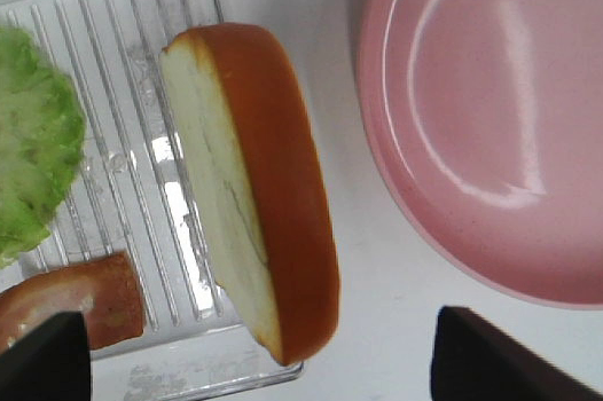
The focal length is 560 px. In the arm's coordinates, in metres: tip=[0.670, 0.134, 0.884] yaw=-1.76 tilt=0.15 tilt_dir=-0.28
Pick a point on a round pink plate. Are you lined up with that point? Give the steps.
Round pink plate: at (514, 111)
Going straight down, the gripper lands at: (255, 300)
Gap right in the picture ≈ 0.120 m
Gap up in the picture ≈ 0.044 m
Picture right, in the arm's axes = (cos(yaw), sin(yaw)) = (cos(-1.76), sin(-1.76)) = (-0.188, -0.982)
Picture up, in the arm's axes = (-sin(yaw), cos(yaw)) = (0.982, -0.188)
Move = gap right * picture right + gap up * picture up = 0.120 * (-0.188, -0.982) + 0.044 * (0.982, -0.188) = (0.021, -0.126) m
Target = tip + move = (0.670, 0.134) + (0.021, -0.126) = (0.691, 0.008) m
Length of the move = sqrt(0.021^2 + (-0.126)^2) = 0.128 m
Lined up (within 0.02 m)? 0.128 >= 0.02, so no
